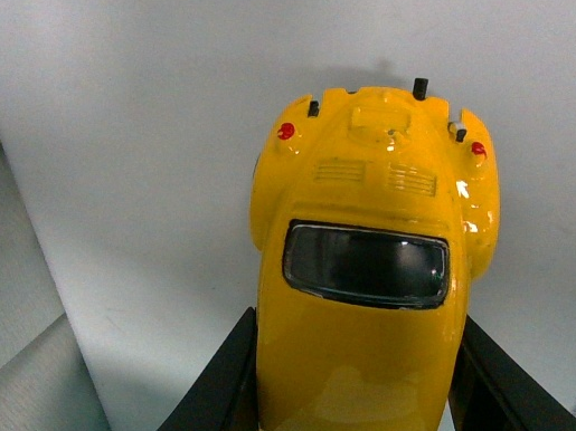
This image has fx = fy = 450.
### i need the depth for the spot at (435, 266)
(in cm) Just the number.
6.8

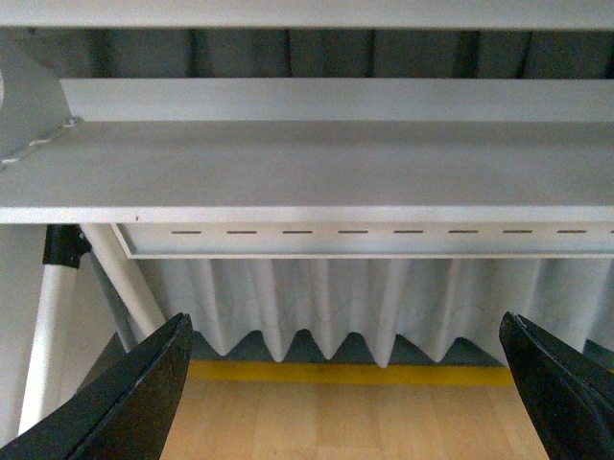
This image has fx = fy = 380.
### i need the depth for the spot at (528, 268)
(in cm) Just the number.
68.0

